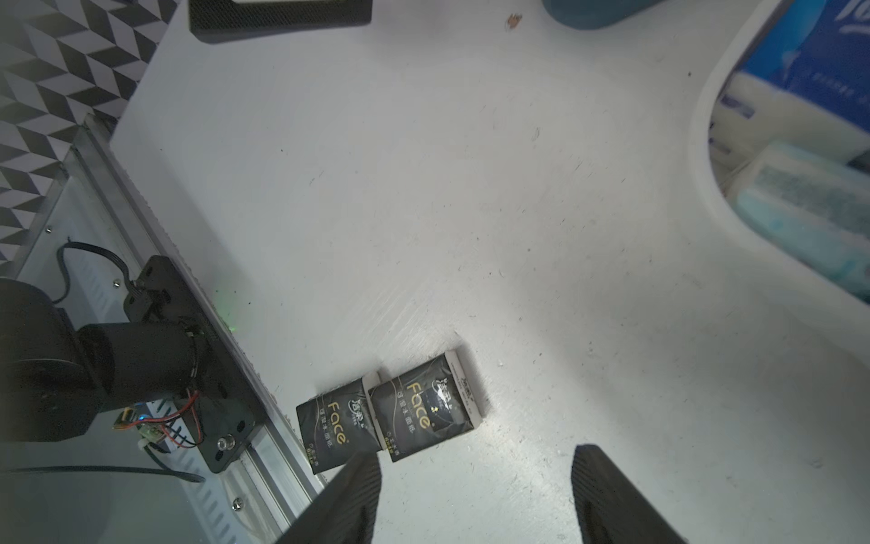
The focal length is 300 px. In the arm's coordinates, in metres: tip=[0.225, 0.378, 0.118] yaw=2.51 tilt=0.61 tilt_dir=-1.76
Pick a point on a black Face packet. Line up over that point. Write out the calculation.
Black Face packet: at (424, 405)
Going straight down, the gripper lands at: (504, 383)
Gap right in the image ≈ -0.045 m
Gap up in the image ≈ -0.012 m
Image right, in the arm's axes = (cos(yaw), sin(yaw)) = (cos(2.51), sin(2.51)) = (-0.807, 0.590)
Image up, in the arm's axes = (-sin(yaw), cos(yaw)) = (-0.590, -0.807)
Move = gap right * image right + gap up * image up = -0.045 * (-0.807, 0.590) + (-0.012) * (-0.590, -0.807) = (0.043, -0.017) m
New position = tip + move = (0.225, 0.378) + (0.043, -0.017) = (0.268, 0.361) m
Distance to move = sqrt(0.043^2 + (-0.017)^2) = 0.046 m
Lined up already (within 0.02 m)? 0.046 >= 0.02, so no
